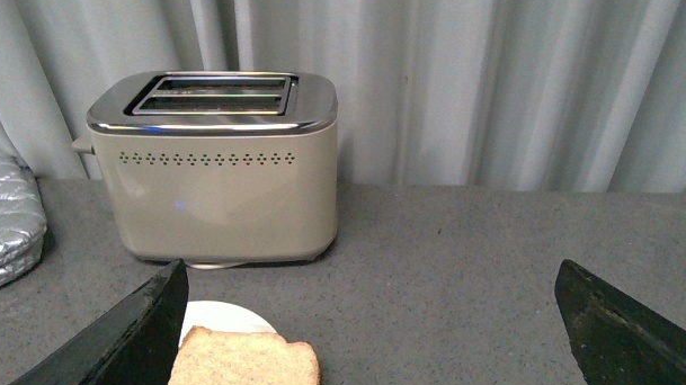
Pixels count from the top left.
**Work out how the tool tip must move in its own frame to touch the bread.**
Left by 79 mm, down by 256 mm, forward by 147 mm.

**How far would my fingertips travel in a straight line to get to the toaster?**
About 347 mm.

